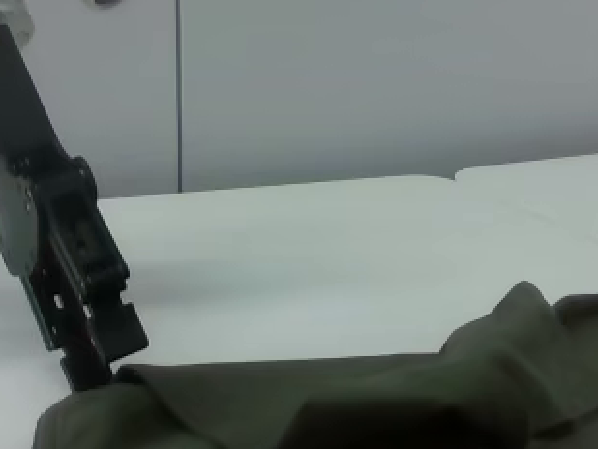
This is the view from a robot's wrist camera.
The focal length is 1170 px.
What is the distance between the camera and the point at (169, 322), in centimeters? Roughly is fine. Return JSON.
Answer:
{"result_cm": 60}
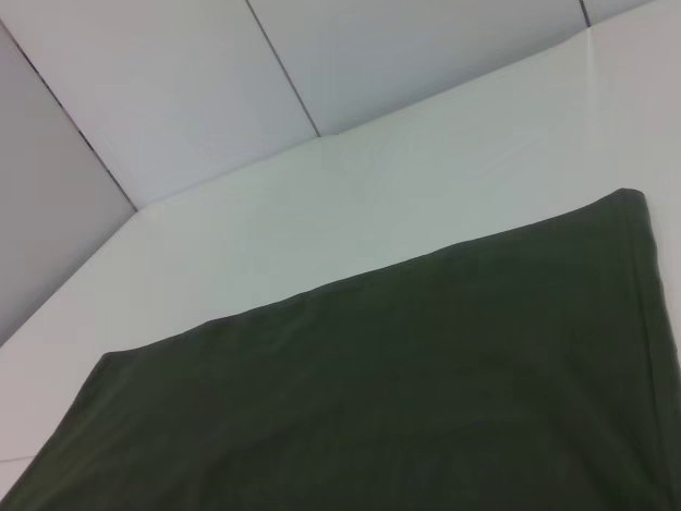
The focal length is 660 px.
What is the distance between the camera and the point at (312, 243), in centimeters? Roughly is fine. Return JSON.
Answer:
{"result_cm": 68}
